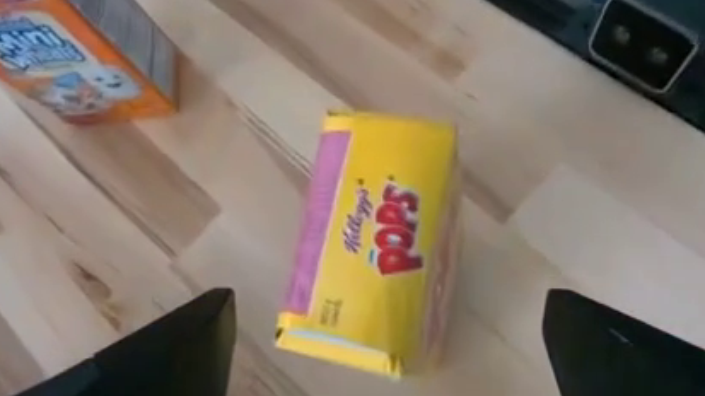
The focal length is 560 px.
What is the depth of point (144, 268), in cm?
30.8
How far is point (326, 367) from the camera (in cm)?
27.2
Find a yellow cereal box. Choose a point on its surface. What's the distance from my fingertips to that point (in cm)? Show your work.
Where the fingertips would meet: at (398, 316), depth ≈ 11.0 cm
Yellow cereal box: at (371, 239), depth ≈ 15.2 cm
Forward = object depth - fingertip depth = 15.2 - 11.0 = 4.2 cm
Right of the fingertips ≈ -0.3 cm
Down from the fingertips ≈ -1.4 cm
Total distance = √(forward² + right² + down²) = √(4.2² + (-0.3)² + (-1.4)²) = 4.4 cm
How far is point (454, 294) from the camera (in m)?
0.268
